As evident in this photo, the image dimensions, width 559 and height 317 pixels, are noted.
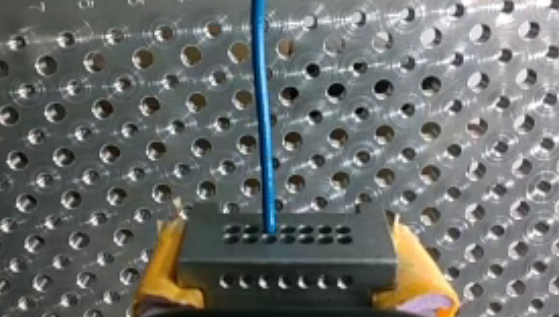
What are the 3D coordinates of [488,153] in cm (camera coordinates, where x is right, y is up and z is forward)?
(9.2, 0.2, 27.0)

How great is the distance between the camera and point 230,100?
261mm

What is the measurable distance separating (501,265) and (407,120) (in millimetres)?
85

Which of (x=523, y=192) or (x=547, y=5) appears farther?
(x=523, y=192)

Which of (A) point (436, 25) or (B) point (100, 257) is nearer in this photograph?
(A) point (436, 25)

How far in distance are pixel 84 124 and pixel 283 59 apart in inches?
3.54

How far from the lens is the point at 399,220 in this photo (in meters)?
0.279

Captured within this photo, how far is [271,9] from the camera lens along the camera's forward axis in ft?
0.818

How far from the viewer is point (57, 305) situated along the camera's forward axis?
0.290m

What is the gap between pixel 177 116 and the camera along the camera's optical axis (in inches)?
10.34

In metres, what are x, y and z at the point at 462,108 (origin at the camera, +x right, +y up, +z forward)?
(0.079, 0.021, 0.264)

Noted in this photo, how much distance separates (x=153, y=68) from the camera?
25.6 cm

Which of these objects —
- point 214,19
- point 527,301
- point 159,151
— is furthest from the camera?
point 527,301

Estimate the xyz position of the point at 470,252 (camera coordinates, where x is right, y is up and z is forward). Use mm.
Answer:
(90, -45, 290)

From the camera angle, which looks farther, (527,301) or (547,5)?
(527,301)

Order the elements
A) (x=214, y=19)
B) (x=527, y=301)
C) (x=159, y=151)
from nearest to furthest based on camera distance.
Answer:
(x=214, y=19)
(x=159, y=151)
(x=527, y=301)

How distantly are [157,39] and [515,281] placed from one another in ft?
0.656

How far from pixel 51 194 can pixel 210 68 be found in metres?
0.091

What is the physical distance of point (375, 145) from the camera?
0.268 meters

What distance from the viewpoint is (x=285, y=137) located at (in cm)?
27.1

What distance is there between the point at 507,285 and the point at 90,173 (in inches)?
7.85

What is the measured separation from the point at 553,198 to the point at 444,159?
0.178ft

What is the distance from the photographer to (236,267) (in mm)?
108
